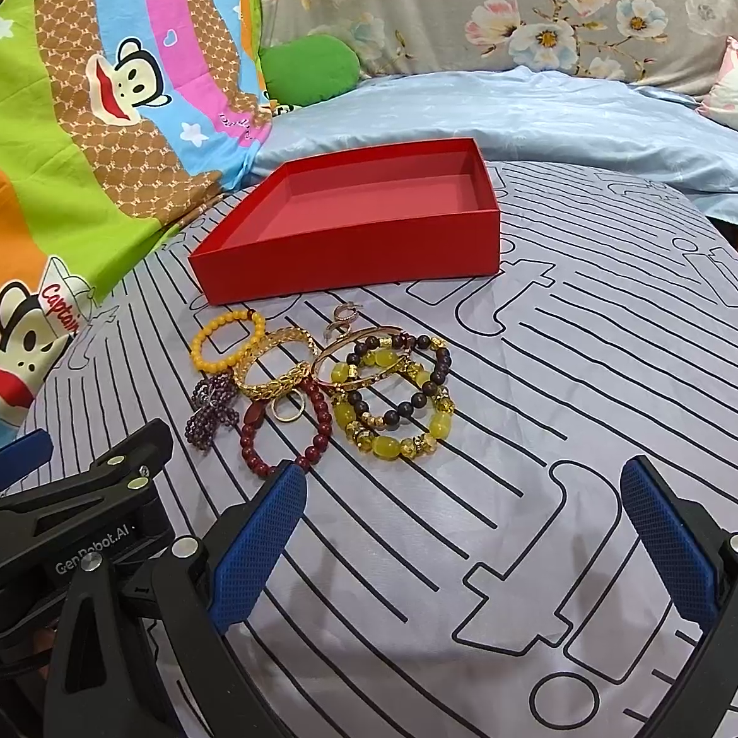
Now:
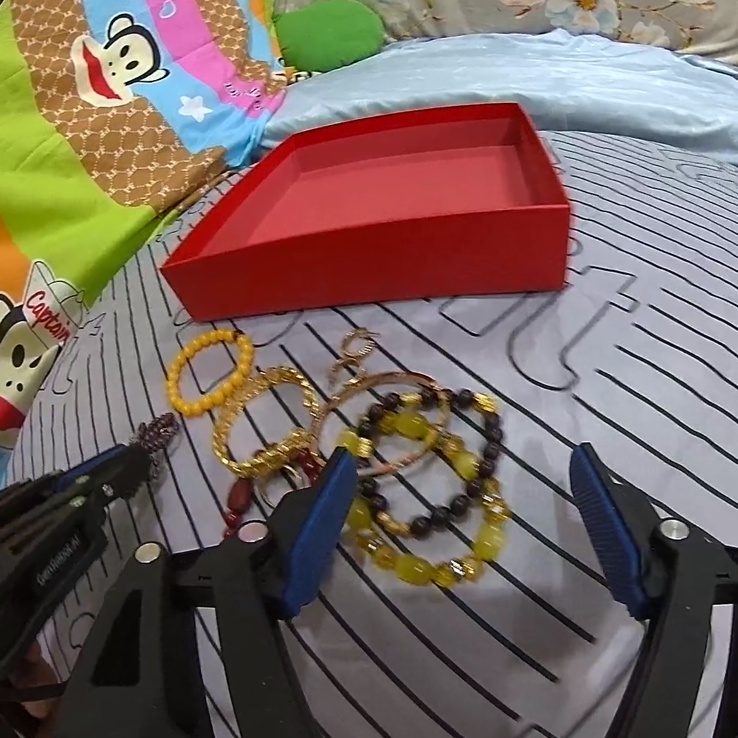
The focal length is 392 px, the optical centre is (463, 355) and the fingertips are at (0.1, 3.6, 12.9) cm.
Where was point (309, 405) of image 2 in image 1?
[309, 353]
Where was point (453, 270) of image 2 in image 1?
[415, 262]
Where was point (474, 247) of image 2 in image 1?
[431, 242]
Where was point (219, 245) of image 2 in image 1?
[235, 241]
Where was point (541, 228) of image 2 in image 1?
[478, 227]
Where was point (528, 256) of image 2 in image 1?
[469, 249]
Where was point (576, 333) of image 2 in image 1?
[505, 301]
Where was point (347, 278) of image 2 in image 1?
[336, 269]
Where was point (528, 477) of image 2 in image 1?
[468, 388]
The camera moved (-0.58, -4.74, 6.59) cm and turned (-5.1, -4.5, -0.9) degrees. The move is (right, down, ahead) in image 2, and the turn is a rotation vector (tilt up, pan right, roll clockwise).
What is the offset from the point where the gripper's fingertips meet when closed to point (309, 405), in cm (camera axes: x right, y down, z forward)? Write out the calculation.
Match in image 1: (309, 353)
Lens distortion: small
With the camera's turn undone = (309, 353) rotated by (5.1, 4.5, 0.9) degrees = (343, 316)
Shift in y = 316 − 405 = -89 px
Pixels from centre = 316 − 355 = -39 px
Depth = (focal length × move down − pixels from centre × move ahead) / shift = (392 × (-4.74) − (-39) × 6.59) / (-89) = (-1858.08 − (-257.01)) / (-89) = -1601.07 / (-89) = 18.0 cm
Right of the camera ≈ -7.5 cm
Down from the camera ≈ 2.4 cm
Offset = (right, down, depth) − fingertips = (-7.5, 2.4, 18.0) − (0.1, 3.6, 12.9) = (-7.6, -1.2, 5.1) cm
Between the fingers? no
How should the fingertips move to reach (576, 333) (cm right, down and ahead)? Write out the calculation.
Match in image 1: (505, 301)
Lens distortion: small
With the camera's turn undone = (505, 301) rotated by (5.1, 4.5, 0.9) degrees = (539, 265)
Shift in y = 265 − 333 = -68 px
Pixels from centre = 265 − 355 = -90 px
Depth = (focal length × move down − pixels from centre × move ahead) / shift = (392 × (-4.74) − (-90) × 6.59) / (-68) = (-1858.08 − (-593.1)) / (-68) = -1264.98 / (-68) = 18.6 cm
Right of the camera = (x − centre x) × depth / focal length = (576 − 463) × 18.6 / 392 = 5.4 cm
Down from the camera = (y − centre y) × depth / focal length = (333 − 355) × 18.6 / 392 = -1.0 cm
Offset = (right, down, depth) − fingertips = (5.4, -1.0, 18.6) − (0.1, 3.6, 12.9) = (5.3, -4.6, 5.7) cm
Between the fingers? no
